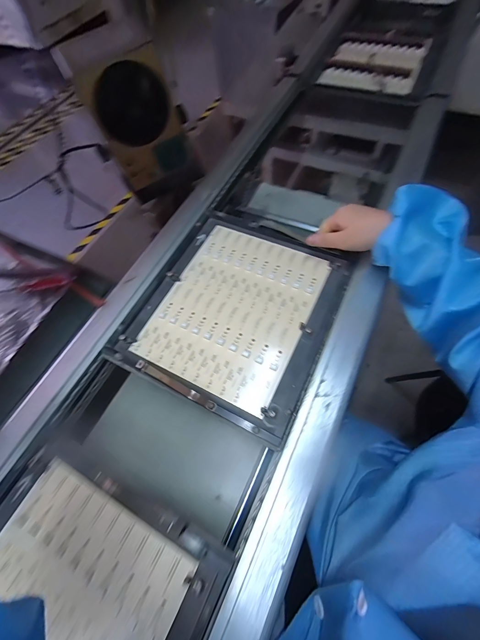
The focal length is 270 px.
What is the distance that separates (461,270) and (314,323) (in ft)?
0.598

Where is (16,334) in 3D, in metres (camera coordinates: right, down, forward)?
(-0.338, 0.023, 0.413)

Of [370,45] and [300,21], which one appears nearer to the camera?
[370,45]

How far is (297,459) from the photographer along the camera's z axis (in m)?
0.305

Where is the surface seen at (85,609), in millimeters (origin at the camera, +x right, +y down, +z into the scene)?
(-152, 285, 268)

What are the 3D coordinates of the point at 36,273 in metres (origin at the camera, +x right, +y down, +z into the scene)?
(-0.346, -0.079, 0.464)

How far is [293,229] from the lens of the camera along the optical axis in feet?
1.876

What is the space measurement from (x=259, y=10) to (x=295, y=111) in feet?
2.821

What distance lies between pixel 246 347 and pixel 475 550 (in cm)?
27.2

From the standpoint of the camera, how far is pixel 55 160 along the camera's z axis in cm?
60.7

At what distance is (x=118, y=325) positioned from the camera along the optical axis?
1.295ft

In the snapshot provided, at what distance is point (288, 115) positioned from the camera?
785mm

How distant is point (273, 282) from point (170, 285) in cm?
16.4

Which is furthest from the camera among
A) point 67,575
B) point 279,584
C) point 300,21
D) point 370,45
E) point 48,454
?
point 300,21

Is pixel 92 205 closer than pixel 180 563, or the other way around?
pixel 180 563

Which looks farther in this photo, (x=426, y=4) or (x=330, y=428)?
(x=426, y=4)

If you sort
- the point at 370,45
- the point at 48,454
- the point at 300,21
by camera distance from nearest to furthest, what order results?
1. the point at 48,454
2. the point at 370,45
3. the point at 300,21

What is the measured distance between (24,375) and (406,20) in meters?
1.258

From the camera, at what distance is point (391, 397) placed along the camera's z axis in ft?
3.497

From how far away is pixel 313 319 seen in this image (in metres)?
0.392

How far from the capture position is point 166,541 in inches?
11.37

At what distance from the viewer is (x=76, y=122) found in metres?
0.594

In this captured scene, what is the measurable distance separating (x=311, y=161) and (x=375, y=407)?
0.948 metres
